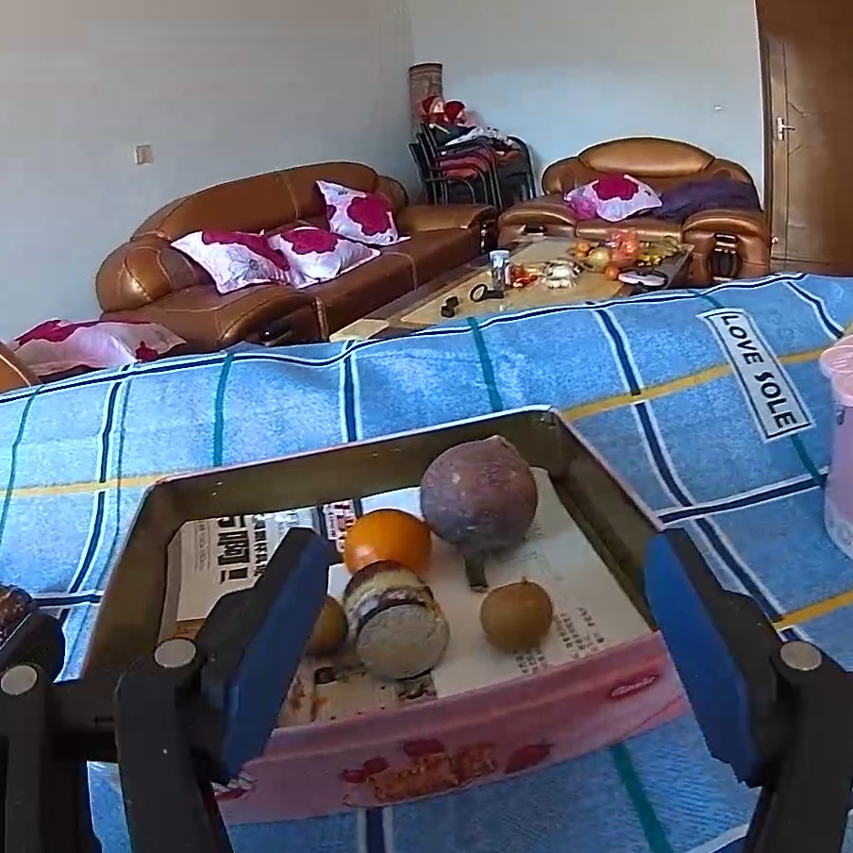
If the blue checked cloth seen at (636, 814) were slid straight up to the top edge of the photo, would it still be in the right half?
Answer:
yes
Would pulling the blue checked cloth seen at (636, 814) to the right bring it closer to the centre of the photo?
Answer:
no
